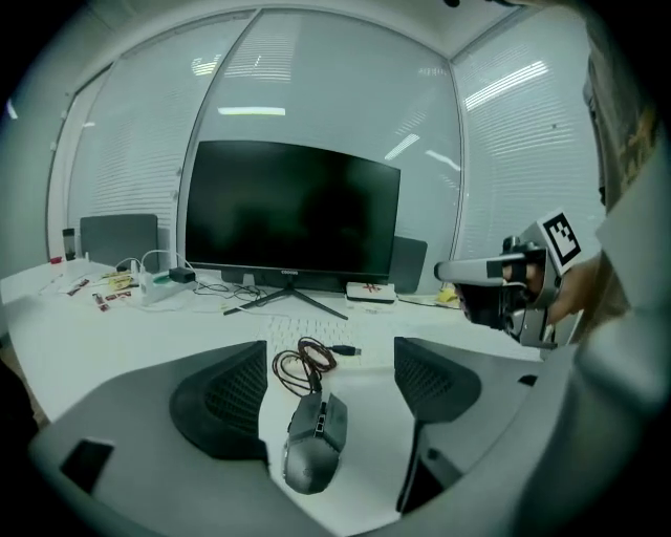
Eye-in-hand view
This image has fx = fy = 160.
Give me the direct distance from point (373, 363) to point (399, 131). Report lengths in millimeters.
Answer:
848 mm
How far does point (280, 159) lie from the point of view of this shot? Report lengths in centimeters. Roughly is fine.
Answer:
36 cm
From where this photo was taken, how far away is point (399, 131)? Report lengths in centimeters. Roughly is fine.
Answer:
54 cm
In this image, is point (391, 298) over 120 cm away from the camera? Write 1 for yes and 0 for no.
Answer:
0
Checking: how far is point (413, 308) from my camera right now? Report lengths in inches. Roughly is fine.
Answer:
21 in
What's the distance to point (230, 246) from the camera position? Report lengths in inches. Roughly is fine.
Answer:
15 in
